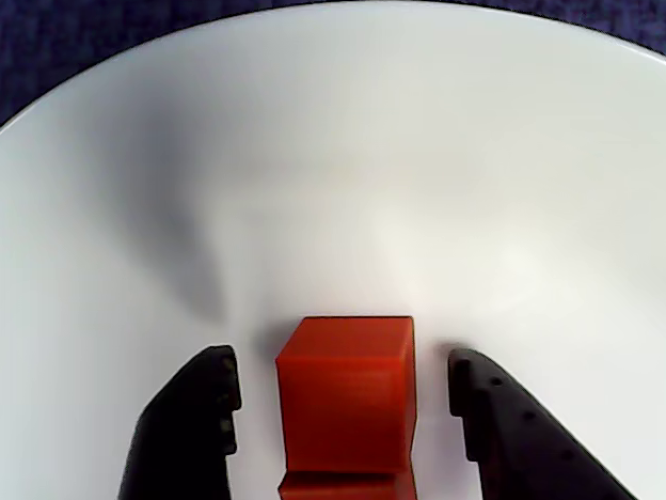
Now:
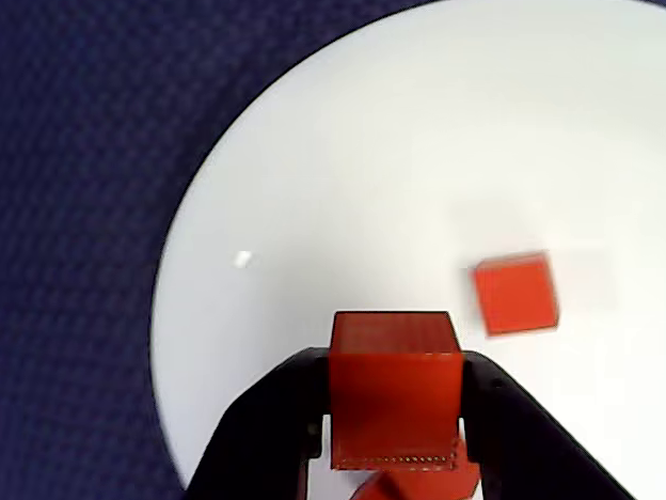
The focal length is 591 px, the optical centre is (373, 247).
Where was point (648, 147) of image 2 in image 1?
[610, 246]
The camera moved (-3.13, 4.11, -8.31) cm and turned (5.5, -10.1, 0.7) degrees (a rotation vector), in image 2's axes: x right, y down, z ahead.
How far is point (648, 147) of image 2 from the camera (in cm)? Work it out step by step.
Match in image 1: (610, 246)
Lens distortion: too large to triangulate
Depth by eye ≈ 17.2 cm
